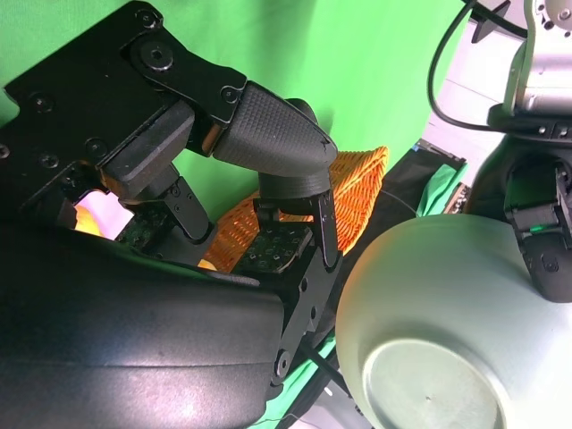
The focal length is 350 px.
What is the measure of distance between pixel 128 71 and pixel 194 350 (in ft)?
0.18

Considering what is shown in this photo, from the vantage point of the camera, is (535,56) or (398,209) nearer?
(535,56)

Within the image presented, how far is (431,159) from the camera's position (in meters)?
1.16

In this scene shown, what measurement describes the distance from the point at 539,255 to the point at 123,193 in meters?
0.23

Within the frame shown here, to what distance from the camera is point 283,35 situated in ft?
0.97

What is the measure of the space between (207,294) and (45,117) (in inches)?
1.72

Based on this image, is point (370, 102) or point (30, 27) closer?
point (30, 27)

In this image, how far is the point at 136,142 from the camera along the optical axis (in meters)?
0.07

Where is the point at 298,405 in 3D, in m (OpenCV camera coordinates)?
(0.025, 0.593, 1.065)

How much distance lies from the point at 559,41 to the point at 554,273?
0.14 metres

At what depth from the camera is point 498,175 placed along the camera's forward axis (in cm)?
24.6

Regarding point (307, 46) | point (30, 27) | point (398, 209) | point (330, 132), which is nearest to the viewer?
point (30, 27)

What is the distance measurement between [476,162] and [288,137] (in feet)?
8.69

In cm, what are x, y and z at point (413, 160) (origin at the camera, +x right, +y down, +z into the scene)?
(40.7, -17.7, 115.1)

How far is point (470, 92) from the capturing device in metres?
2.16

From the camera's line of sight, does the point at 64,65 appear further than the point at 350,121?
No

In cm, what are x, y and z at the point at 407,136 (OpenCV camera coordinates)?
(26.0, -17.3, 77.5)

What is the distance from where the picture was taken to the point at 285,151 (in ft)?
0.29

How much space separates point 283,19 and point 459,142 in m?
2.43

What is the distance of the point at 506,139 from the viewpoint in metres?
0.24

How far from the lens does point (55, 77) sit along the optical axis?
0.06m

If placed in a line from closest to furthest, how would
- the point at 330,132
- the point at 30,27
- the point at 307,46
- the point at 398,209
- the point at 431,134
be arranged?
the point at 30,27, the point at 307,46, the point at 330,132, the point at 398,209, the point at 431,134

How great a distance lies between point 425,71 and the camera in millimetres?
639
